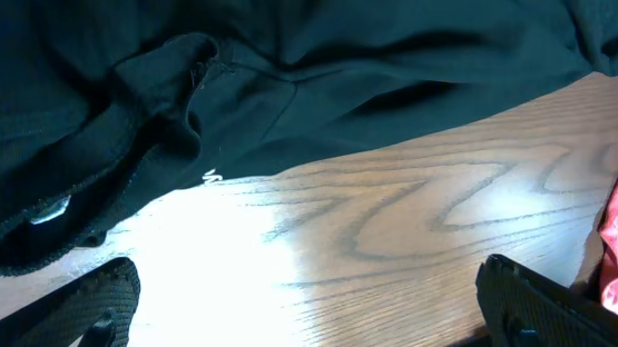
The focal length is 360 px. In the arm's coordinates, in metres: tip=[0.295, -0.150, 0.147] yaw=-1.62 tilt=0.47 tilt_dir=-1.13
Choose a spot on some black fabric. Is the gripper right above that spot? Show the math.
Black fabric: at (162, 65)
Going straight down, the gripper lands at: (216, 157)
Gap right in the picture ≈ -0.026 m
Gap up in the picture ≈ 0.053 m
Picture right, in the arm's axes = (cos(yaw), sin(yaw)) = (cos(-1.62), sin(-1.62)) = (-0.049, -0.999)
Picture up, in the arm's axes = (-sin(yaw), cos(yaw)) = (0.999, -0.049)
Move = gap right · picture right + gap up · picture up = -0.026 · (-0.049, -0.999) + 0.053 · (0.999, -0.049) = (0.054, 0.023) m
Goal = tip + move = (0.295, -0.150) + (0.054, 0.023) = (0.349, -0.127) m
Length of the move = √(0.054² + 0.023²) = 0.059 m
Lined up (within 0.02 m)? 0.059 ≥ 0.02, so no
